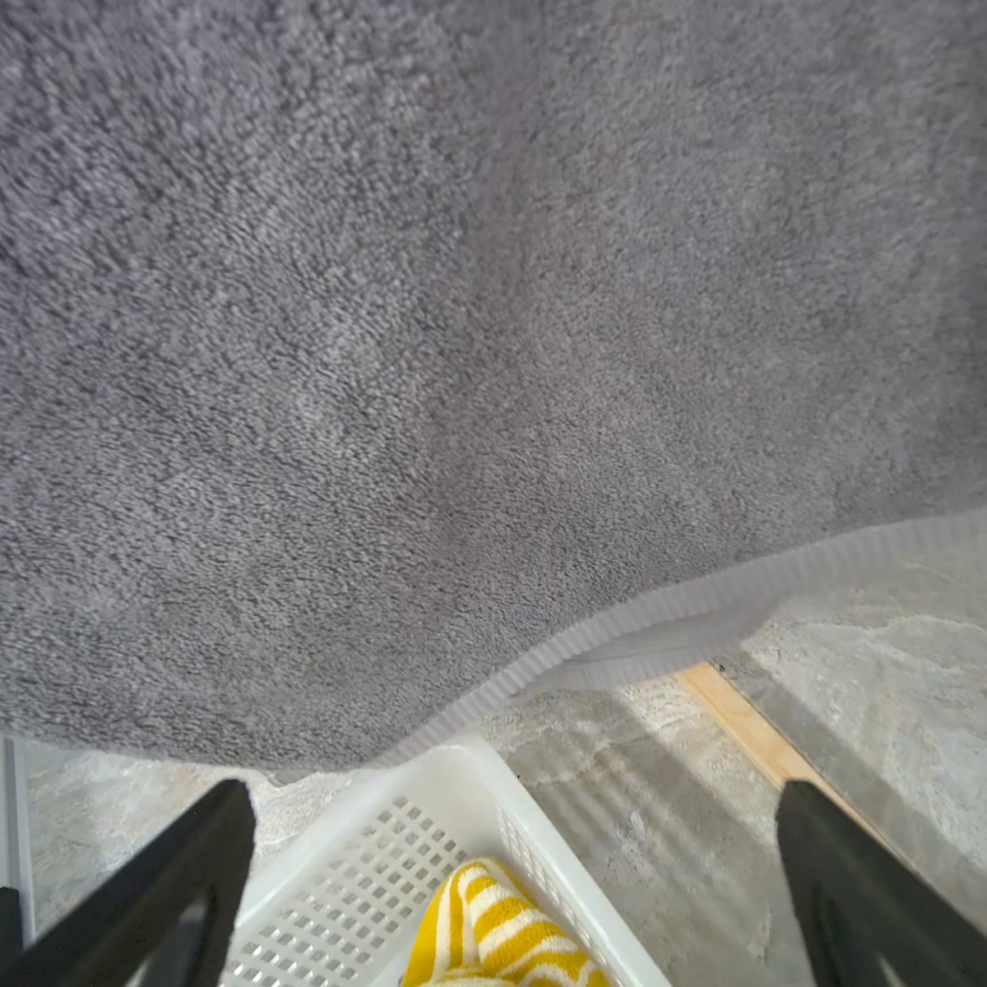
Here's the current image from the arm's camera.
Seen from the gripper's frame, the fingertips reach the white basket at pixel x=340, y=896 by moving 4 in left, 9 in down and 4 in forward.
The three-part move needed to put the fingertips on the striped towel at pixel x=488, y=940 is 1 in left, 8 in down and 3 in forward.
The fingertips would come level with the grey towel at pixel x=345, y=354 after a forward move of 2 in.
